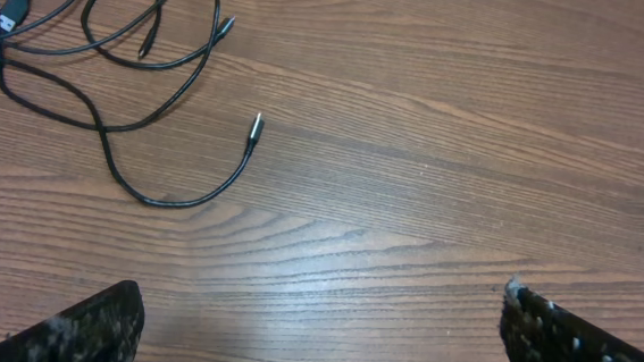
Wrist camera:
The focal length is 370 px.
Straight-line range from the fingertips to the small plug near x=14, y=11: 17.4 inches.
